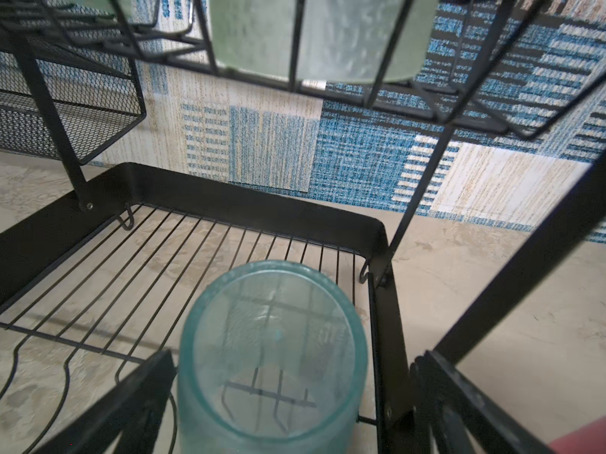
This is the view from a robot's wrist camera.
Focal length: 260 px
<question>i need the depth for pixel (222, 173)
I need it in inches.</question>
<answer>16.1 inches</answer>
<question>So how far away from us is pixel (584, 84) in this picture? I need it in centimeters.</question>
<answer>33.2 centimeters</answer>
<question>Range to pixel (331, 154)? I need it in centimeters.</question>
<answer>39.1 centimeters</answer>
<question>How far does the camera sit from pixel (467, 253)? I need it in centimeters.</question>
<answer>35.5 centimeters</answer>
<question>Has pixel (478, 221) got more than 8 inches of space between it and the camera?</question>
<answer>yes</answer>
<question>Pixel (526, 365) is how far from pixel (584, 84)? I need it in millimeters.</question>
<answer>337 millimeters</answer>
